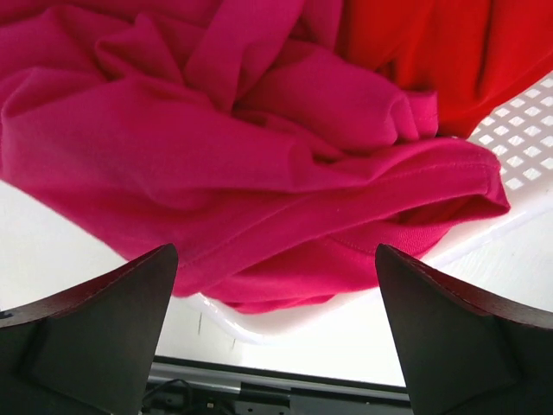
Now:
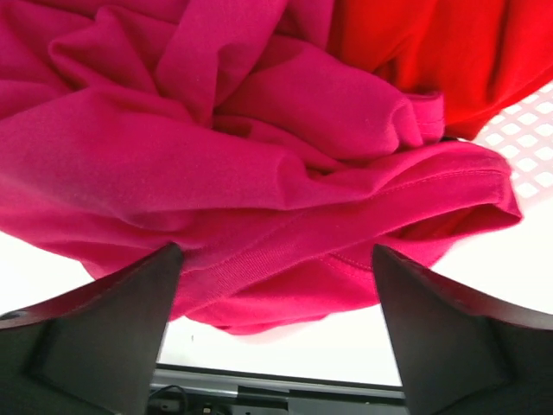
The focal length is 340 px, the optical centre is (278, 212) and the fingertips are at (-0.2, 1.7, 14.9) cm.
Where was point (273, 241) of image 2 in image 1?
[279, 221]
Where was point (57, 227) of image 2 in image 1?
[89, 201]
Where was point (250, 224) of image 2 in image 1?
[261, 204]
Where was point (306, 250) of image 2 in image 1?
[311, 229]
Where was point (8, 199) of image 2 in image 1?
[51, 170]
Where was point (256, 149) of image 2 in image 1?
[269, 136]
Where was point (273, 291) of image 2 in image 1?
[281, 270]
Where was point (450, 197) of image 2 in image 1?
[443, 187]
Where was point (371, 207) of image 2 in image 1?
[370, 193]
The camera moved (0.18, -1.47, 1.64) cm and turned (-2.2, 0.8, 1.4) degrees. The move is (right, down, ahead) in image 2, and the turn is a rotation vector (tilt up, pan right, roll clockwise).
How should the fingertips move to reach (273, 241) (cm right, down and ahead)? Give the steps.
Match in image 1: (279, 221)
Lens distortion: small
Without the rotation = (279, 221) rotated by (2.2, -0.8, -1.4) degrees = (274, 208)
Shift in y = 208 - 241 = -33 px
Pixels from centre = 208 - 212 = -4 px
Depth = (focal length * move down - pixels from centre * move ahead) / shift = (340 * (-1.47) - (-4) * 1.64) / (-33) = (-499.8 - (-6.56)) / (-33) = -493.24 / (-33) = 14.9 cm
Right of the camera = (x - centre x) * depth / focal length = (273 - 278) * 14.9 / 340 = -0.2 cm
Down from the camera = (y - centre y) * depth / focal length = (241 - 212) * 14.9 / 340 = 1.3 cm
From the fingertips = (right, down, depth) - fingertips = (-0.2, 1.3, 14.9) - (-0.2, 1.7, 14.9) = (0.0, -0.4, 0.0) cm
If I closed now, would that point be between the fingertips? yes
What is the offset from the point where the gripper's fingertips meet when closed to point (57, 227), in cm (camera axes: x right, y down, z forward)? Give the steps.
Match in image 1: (89, 201)
Lens distortion: small
Without the rotation = (89, 201) rotated by (2.2, -0.8, -1.4) degrees = (82, 192)
Shift in y = 192 - 227 = -35 px
Pixels from centre = 192 - 212 = -20 px
Depth = (focal length * move down - pixels from centre * move ahead) / shift = (340 * (-1.47) - (-20) * 1.64) / (-35) = (-499.8 - (-32.8)) / (-35) = -467 / (-35) = 13.3 cm
Right of the camera ≈ -8.8 cm
Down from the camera ≈ 0.6 cm
From the fingertips = (right, down, depth) - fingertips = (-8.8, 0.6, 13.3) - (-0.2, 1.7, 14.9) = (-8.6, -1.1, -1.6) cm
If I closed now, would that point be between the fingertips? no
